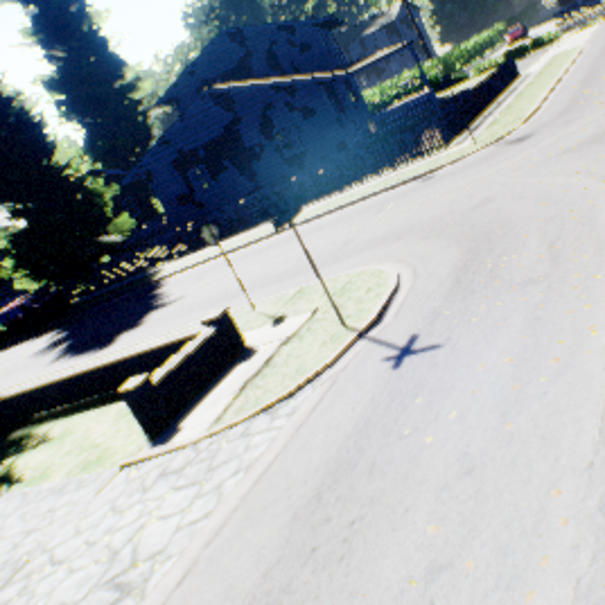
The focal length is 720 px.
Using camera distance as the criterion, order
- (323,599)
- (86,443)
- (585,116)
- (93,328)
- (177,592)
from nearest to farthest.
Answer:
1. (323,599)
2. (177,592)
3. (86,443)
4. (585,116)
5. (93,328)

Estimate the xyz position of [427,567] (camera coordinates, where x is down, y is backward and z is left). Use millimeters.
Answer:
(2191, -6087, -1069)

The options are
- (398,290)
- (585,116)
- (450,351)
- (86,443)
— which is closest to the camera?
(450,351)

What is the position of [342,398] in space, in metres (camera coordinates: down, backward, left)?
(1.31, -10.22, -0.60)

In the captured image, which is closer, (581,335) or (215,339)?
(581,335)

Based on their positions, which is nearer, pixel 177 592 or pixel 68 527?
pixel 177 592

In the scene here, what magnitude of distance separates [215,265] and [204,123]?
465 inches

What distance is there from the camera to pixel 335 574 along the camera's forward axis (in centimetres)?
667

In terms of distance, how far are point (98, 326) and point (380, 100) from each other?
33.9 metres

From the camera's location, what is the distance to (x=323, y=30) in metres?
48.4

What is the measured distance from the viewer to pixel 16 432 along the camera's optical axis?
1831 centimetres

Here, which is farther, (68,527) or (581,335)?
(68,527)

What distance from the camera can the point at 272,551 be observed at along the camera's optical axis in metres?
7.56

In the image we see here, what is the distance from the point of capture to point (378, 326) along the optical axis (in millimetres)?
12338

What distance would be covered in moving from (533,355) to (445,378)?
1.20 meters

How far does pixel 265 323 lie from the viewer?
1578 cm

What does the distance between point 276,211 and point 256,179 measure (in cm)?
2564

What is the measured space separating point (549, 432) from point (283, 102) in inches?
1234

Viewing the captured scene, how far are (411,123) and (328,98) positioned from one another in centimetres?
938

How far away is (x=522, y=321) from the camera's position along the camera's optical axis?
31.2ft

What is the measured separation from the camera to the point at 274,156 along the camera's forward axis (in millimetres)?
36913

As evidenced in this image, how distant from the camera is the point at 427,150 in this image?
2734cm

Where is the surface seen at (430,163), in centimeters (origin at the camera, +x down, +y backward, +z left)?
(-502, -2525, -463)
